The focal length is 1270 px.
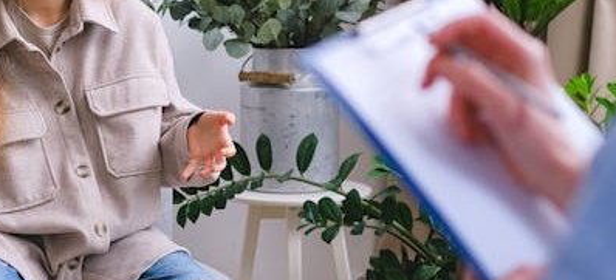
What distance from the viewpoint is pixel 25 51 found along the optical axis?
2.29 meters

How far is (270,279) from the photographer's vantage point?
11.5 ft

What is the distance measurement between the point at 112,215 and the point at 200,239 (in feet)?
3.36

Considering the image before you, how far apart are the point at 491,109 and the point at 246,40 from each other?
2.11 meters

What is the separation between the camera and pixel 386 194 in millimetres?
2534

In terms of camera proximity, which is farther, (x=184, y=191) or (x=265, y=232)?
(x=265, y=232)

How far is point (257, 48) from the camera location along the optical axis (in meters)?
2.87

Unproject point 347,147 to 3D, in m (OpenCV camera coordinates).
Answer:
(0.11, 0.02, 3.53)

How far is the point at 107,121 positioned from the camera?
2.32 m

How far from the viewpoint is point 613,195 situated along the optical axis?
18.7 inches

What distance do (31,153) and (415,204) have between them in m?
1.43

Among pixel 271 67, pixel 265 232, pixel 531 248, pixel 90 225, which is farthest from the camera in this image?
pixel 265 232

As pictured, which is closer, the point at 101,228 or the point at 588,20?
the point at 101,228

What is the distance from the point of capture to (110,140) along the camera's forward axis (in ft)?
7.62

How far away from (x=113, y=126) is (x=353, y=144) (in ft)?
4.32

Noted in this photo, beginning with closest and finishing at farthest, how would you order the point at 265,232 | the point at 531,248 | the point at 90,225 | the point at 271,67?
the point at 531,248, the point at 90,225, the point at 271,67, the point at 265,232

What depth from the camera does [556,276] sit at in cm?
49

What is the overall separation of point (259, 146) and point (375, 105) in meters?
1.87

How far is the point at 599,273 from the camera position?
0.47 meters

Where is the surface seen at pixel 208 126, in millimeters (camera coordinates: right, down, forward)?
(-178, -25, 2267)

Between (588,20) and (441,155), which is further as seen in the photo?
(588,20)

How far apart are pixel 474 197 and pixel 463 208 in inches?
0.6

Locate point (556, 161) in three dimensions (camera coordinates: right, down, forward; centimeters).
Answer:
(14, 1, 72)
